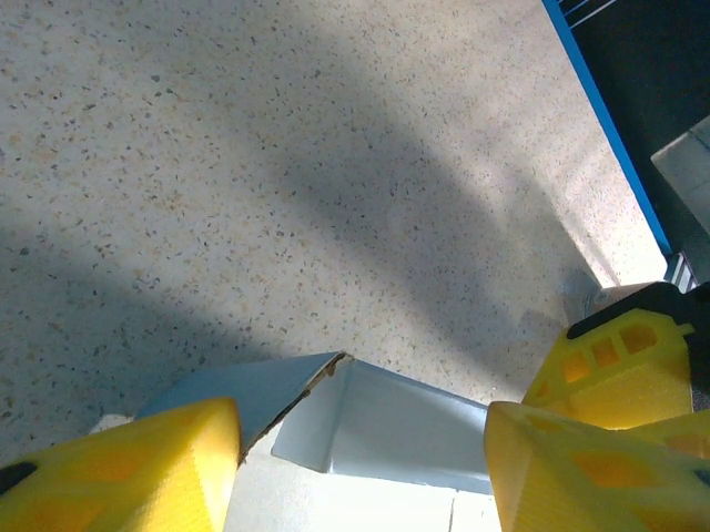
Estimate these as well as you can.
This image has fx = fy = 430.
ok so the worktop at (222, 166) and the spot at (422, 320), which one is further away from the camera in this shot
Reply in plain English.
Of the pair the worktop at (222, 166) and the spot at (422, 320), the one farther out is the spot at (422, 320).

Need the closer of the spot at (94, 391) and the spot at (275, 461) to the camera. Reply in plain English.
Between the spot at (94, 391) and the spot at (275, 461), the one that comes first in depth is the spot at (94, 391).

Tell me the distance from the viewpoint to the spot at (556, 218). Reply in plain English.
In camera coordinates, the spot at (556, 218) has a depth of 44.7 cm.

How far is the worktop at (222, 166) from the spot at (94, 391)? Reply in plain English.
The worktop at (222, 166) and the spot at (94, 391) sit about 13.0 cm from each other.

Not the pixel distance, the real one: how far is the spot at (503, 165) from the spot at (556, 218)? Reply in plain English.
The distance of the spot at (503, 165) from the spot at (556, 218) is about 9.2 cm.

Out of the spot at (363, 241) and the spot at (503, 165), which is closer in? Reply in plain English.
Measured from the camera, the closer of the spot at (363, 241) and the spot at (503, 165) is the spot at (363, 241).

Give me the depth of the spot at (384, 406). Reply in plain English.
Looking through the camera, the spot at (384, 406) is about 11.9 cm away.

